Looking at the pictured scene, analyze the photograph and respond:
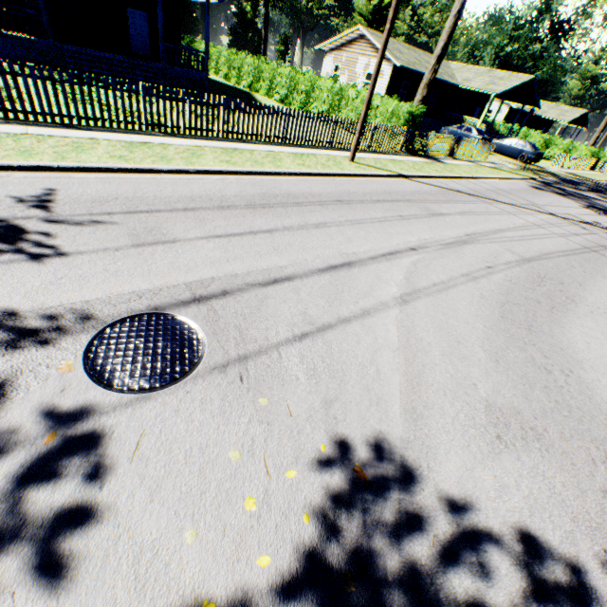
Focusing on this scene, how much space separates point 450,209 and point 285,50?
6958 centimetres

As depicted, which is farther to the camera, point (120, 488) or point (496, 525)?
point (496, 525)

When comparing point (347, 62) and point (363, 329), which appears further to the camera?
point (347, 62)

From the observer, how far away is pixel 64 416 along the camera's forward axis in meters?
2.51

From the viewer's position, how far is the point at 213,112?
10.3 metres

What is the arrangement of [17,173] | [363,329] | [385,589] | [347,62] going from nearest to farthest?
[385,589] < [363,329] < [17,173] < [347,62]

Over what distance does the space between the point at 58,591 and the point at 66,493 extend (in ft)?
1.79

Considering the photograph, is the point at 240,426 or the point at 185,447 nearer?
the point at 185,447

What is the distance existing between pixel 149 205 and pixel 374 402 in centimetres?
537

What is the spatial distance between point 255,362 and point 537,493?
2992 millimetres

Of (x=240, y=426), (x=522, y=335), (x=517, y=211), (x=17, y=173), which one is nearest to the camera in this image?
(x=240, y=426)

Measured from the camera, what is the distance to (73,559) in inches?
73.7

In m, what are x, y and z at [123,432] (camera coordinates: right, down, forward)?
(-1.48, 1.07, 2.51)

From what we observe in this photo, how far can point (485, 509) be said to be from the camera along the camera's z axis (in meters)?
2.63

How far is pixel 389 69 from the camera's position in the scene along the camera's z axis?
91.5 ft

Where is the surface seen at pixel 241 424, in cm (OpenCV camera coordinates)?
(-57, 111, 278)

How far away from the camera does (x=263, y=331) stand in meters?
3.77

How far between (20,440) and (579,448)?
5.36 m

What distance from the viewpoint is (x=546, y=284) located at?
686 centimetres

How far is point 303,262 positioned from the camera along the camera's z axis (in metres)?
5.31

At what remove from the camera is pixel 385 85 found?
93.7ft

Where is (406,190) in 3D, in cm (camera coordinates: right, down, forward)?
(369, -407, 1089)

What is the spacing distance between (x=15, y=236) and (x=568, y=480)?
286 inches
